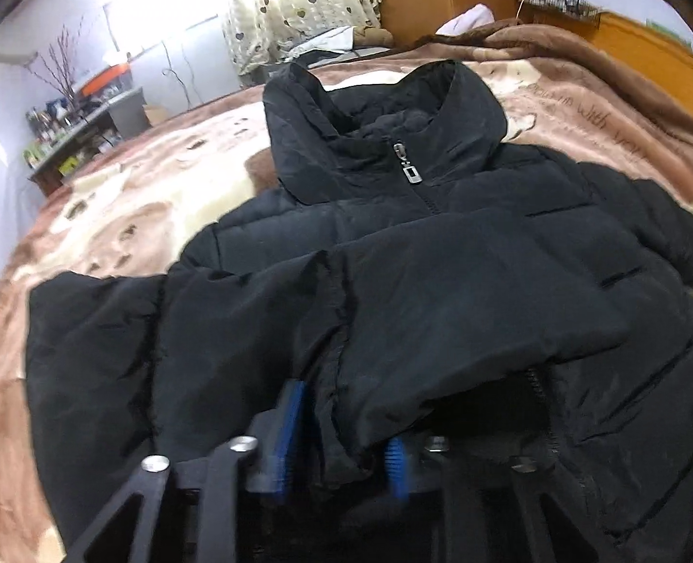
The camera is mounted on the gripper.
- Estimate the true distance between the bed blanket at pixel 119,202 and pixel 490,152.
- ~24 inches
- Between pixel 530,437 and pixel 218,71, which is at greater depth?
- I think pixel 218,71.
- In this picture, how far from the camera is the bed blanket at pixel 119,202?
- The depth is 18 inches.
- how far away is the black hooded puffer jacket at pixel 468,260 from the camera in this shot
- That's 4 inches.
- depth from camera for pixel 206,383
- Its depth is about 5 inches.
